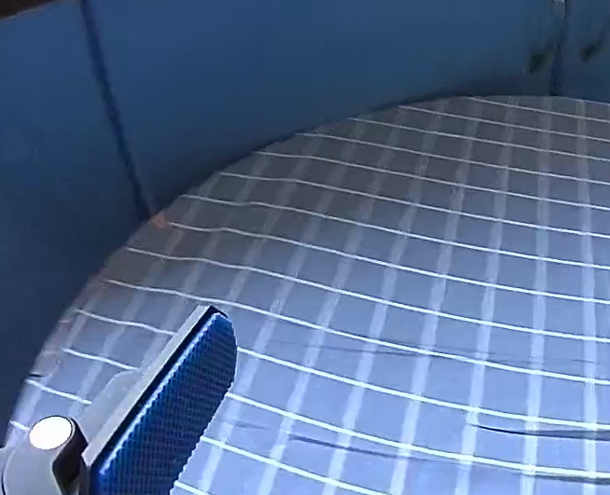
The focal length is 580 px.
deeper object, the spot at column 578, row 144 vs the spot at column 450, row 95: the spot at column 450, row 95
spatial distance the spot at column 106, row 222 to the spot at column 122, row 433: 13.4 inches
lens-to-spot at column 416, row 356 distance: 10.8 inches
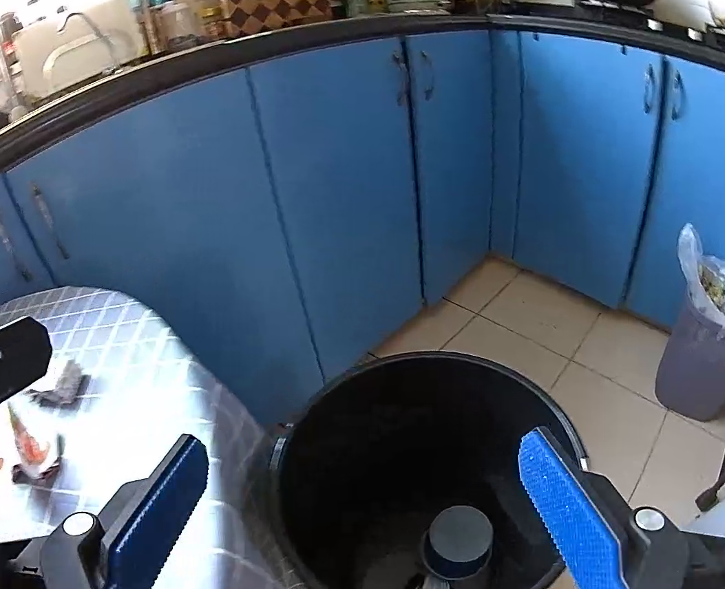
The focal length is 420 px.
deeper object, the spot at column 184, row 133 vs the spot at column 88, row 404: the spot at column 184, row 133
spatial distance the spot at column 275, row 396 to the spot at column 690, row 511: 37.3 inches
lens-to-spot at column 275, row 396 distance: 34.2 inches
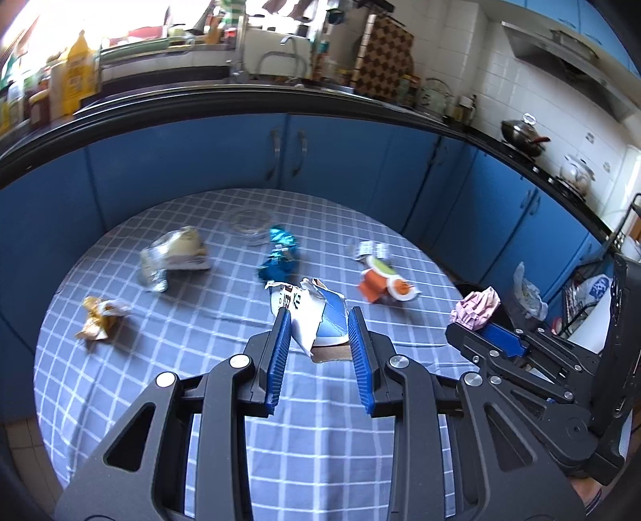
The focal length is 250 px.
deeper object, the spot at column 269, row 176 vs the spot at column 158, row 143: the spot at column 269, row 176
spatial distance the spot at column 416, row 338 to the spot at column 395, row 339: 1.1 inches
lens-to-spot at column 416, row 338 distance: 10.4 inches
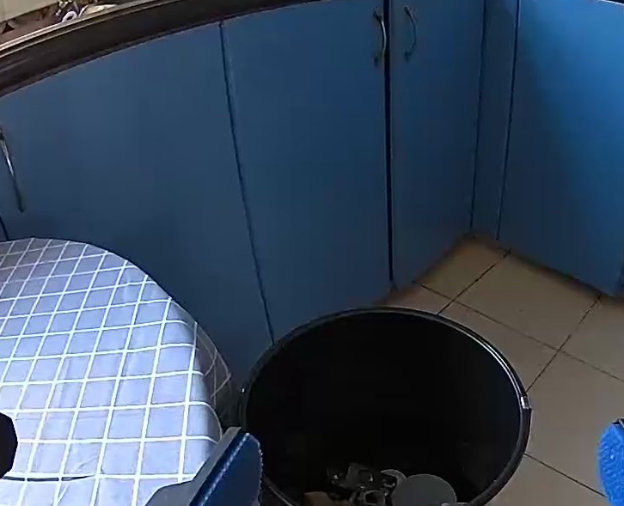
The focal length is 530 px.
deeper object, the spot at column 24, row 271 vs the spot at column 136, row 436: the spot at column 24, row 271
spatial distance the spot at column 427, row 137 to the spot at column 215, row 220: 22.0 inches
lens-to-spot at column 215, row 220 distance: 33.2 inches
